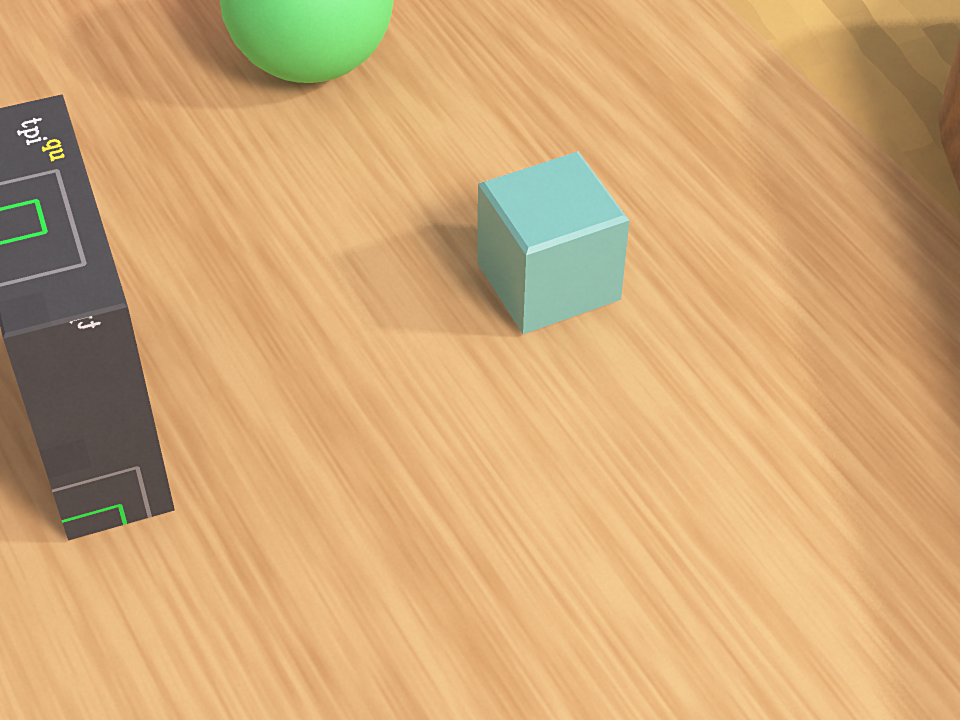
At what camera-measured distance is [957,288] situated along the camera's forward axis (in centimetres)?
50.6

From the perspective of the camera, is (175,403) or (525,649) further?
(175,403)

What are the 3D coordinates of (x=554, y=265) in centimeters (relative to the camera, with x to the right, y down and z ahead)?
(2.1, -2.7, 47.4)

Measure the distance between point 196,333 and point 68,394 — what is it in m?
0.092

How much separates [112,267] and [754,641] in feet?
0.606

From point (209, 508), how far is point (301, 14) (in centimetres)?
16.5

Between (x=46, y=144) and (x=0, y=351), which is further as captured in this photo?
(x=0, y=351)

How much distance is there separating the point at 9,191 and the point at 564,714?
0.614 ft

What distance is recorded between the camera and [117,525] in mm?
447

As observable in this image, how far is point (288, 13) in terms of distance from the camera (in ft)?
1.717

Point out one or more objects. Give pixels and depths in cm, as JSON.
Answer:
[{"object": "box", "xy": [72, 330], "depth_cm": 38.7}]

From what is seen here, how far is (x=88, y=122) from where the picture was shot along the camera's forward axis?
1.807 feet

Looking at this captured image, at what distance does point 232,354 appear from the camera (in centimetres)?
48.7

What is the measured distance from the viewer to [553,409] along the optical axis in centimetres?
47.5

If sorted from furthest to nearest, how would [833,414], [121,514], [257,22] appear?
[257,22]
[833,414]
[121,514]

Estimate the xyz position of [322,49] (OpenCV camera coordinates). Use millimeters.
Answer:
(-50, -98, 532)

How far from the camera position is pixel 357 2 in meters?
0.529

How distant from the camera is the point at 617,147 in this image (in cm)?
54.5
